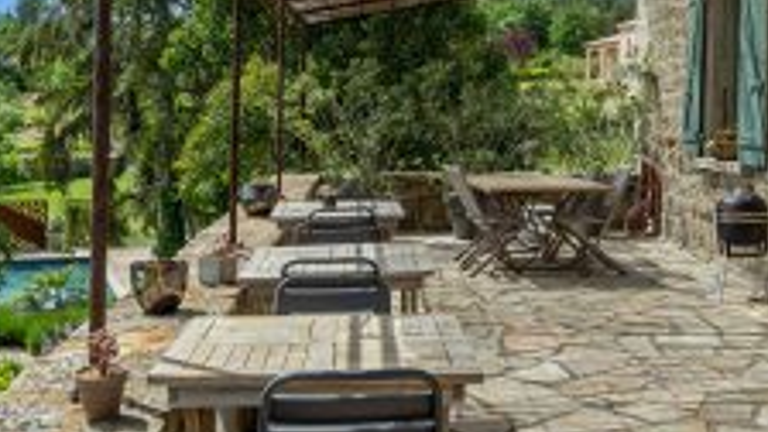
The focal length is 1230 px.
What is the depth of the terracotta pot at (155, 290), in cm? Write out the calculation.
Endpoints: (158, 257), (158, 316)
Real size: about 22.4 cm
Size in the image = 316 - 257 = 59 px
Depth = focal length * real size / size in the image = 1230 * 22.4 / 59 = 467.0 cm
